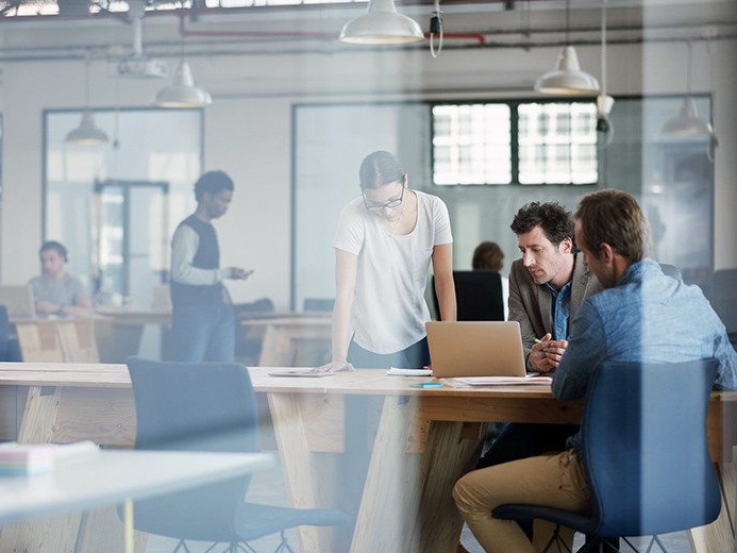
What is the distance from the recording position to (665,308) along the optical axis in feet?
9.09

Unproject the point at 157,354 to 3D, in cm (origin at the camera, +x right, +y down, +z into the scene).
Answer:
(-188, 70, 1047)

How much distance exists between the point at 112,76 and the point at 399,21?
640cm

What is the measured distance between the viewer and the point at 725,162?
166 cm

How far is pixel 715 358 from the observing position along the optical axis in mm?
2776

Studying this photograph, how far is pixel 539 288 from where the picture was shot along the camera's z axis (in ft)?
11.7

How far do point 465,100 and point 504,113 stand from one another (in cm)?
35

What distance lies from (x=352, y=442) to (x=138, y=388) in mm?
743

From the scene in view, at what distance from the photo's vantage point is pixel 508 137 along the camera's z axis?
1002cm

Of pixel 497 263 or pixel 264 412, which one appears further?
pixel 497 263

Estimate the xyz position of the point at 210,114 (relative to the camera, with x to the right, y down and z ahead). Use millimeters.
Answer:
(-1429, -1463, 10558)

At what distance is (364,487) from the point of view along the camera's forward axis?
10.5ft

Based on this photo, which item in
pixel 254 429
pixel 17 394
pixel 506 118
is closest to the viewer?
pixel 254 429

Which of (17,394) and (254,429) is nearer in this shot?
(254,429)

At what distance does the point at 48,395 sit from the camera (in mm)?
3346

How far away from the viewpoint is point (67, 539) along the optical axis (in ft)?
11.4

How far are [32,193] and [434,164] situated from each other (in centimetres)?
383

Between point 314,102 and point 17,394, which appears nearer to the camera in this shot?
point 17,394

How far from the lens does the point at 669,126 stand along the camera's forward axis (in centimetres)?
895

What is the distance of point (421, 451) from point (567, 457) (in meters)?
0.47

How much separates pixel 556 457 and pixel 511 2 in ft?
24.0

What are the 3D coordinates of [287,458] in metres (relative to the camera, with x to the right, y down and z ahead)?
(-0.22, 0.50, 3.20)

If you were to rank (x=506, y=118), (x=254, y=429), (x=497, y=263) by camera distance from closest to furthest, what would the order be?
(x=254, y=429)
(x=497, y=263)
(x=506, y=118)
